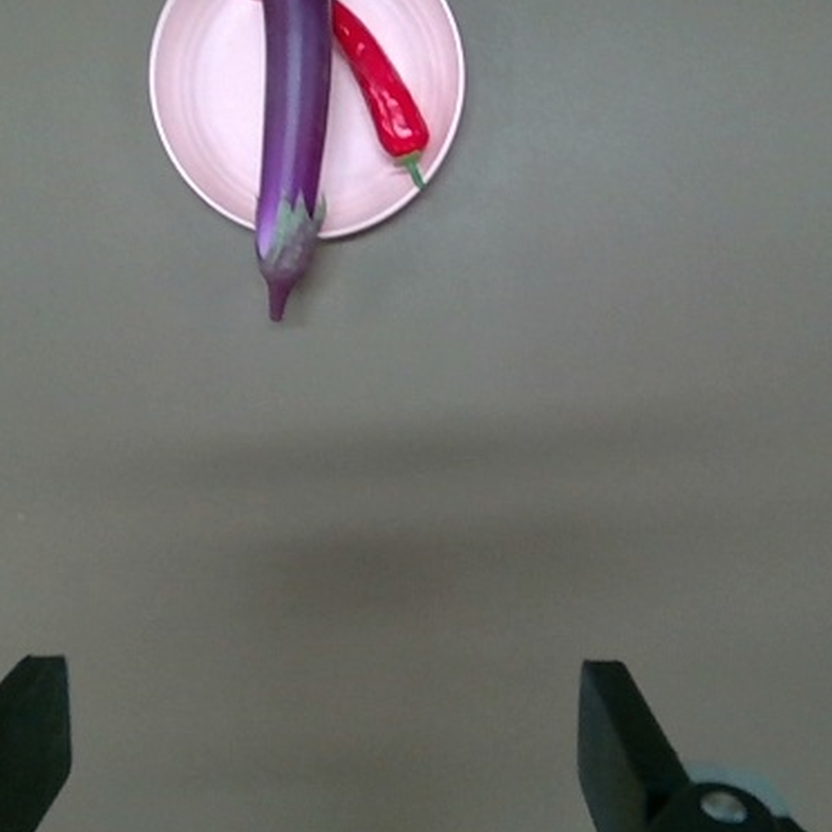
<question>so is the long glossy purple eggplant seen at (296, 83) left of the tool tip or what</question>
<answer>Yes.</answer>
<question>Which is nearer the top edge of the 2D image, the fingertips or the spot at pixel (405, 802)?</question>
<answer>The fingertips.</answer>
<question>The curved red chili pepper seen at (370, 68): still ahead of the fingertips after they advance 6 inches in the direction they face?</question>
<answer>Yes.</answer>
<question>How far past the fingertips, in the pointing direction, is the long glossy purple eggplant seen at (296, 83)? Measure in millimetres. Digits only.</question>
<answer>351</answer>
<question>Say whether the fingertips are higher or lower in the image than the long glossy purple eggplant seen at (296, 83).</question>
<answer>Lower.</answer>
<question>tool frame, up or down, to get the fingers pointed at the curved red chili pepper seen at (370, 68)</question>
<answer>up</answer>
